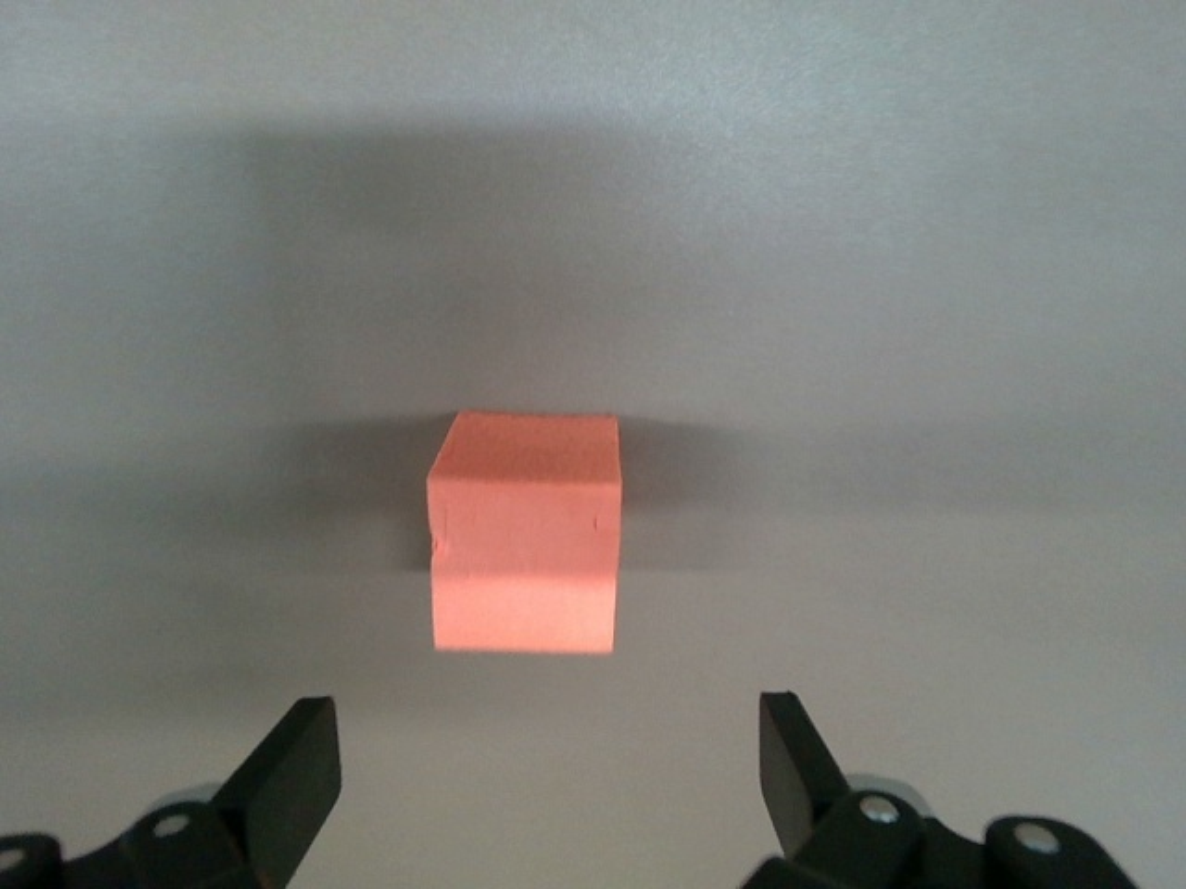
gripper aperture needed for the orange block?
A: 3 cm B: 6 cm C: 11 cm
B: 6 cm

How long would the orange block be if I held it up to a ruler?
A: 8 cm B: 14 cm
A: 8 cm

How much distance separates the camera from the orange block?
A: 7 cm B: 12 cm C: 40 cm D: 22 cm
D: 22 cm

